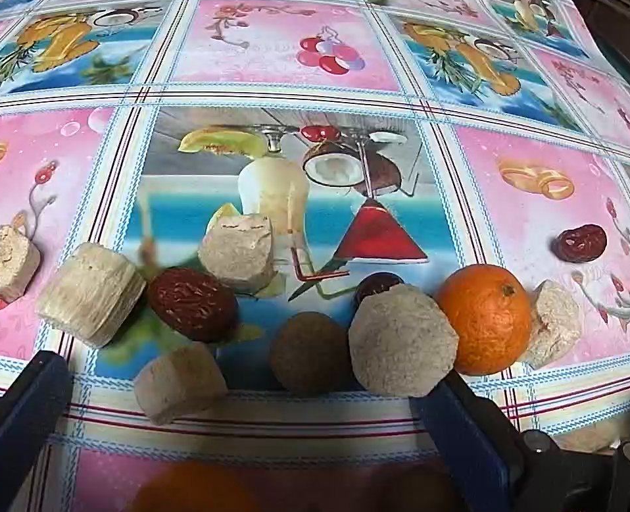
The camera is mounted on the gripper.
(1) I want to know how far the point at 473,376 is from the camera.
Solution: 112 mm
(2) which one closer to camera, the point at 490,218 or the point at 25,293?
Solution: the point at 25,293
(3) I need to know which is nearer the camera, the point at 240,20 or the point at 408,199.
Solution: the point at 408,199
